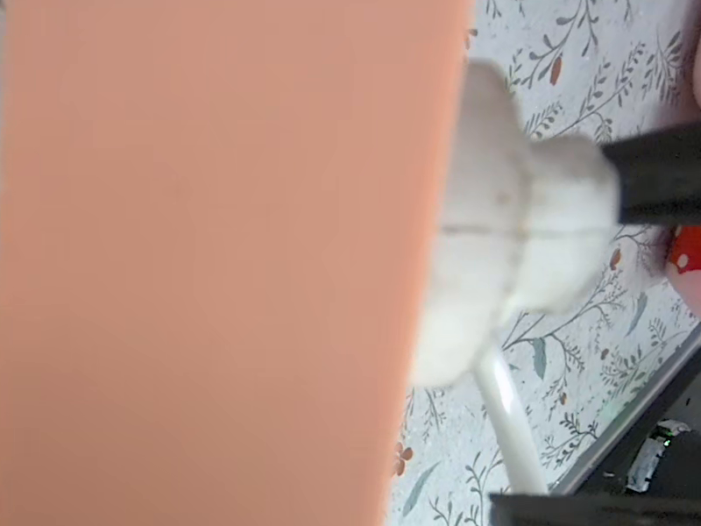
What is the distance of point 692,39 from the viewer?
423 millimetres

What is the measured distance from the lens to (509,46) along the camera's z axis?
29.5cm

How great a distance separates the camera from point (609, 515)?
0.114 meters

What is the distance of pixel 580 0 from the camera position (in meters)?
0.328

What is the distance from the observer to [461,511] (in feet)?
1.098

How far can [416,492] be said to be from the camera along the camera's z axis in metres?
0.302

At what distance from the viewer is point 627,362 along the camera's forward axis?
461mm

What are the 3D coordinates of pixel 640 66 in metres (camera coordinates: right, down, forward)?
(0.133, -0.088, 0.384)

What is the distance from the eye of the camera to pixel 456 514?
332 millimetres

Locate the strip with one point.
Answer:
(214, 297)
